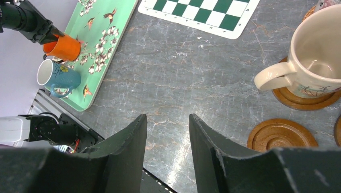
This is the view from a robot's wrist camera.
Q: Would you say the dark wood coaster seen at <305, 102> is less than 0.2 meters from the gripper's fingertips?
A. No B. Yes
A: A.
